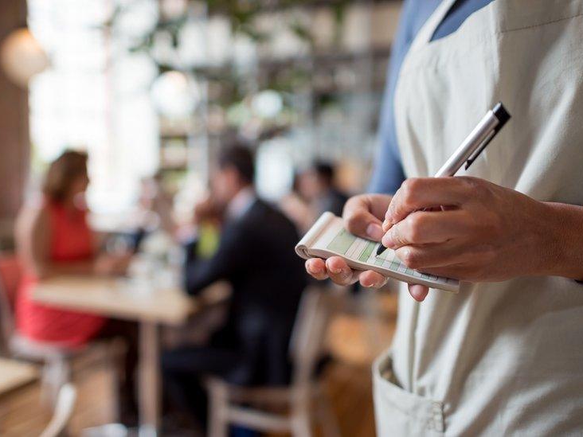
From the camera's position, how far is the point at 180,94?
185 inches

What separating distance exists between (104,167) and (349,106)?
3.68 meters

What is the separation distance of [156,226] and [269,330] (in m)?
2.42

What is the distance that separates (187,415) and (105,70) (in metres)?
4.85

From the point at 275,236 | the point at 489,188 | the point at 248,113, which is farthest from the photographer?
the point at 248,113

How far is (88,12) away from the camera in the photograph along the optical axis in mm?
6229

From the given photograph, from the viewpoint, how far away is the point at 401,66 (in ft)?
3.04

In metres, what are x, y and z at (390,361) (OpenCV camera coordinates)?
(0.17, 0.24, 0.88)

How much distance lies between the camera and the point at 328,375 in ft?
13.1

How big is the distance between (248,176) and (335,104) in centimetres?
458

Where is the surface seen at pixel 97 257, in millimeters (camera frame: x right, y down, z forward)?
(-1257, 253, 3325)

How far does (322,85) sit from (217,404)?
5.62 metres

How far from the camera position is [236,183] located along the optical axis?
282 cm

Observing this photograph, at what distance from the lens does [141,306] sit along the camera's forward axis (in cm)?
242

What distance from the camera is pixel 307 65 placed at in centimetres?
701

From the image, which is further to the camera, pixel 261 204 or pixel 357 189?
pixel 357 189

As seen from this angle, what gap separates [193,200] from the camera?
6197mm

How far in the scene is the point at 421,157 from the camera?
0.81 m

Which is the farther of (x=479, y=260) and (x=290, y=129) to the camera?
(x=290, y=129)

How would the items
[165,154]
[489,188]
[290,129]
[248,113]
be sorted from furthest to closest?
[165,154] > [290,129] > [248,113] > [489,188]

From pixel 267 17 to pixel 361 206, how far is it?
20.5 ft

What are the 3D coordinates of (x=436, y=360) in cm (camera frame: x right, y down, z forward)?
(21, 20, 76)

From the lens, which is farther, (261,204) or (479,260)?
(261,204)
